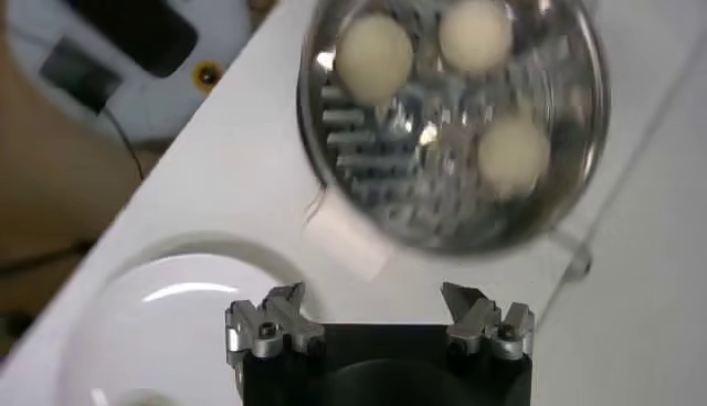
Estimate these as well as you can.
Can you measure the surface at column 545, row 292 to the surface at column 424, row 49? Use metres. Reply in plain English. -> Estimated: 0.406 metres.
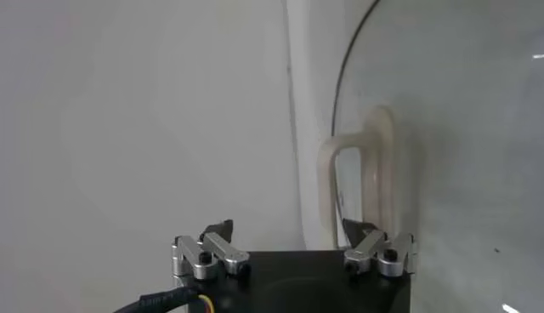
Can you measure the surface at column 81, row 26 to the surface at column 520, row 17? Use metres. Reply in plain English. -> Estimated: 0.540 metres.
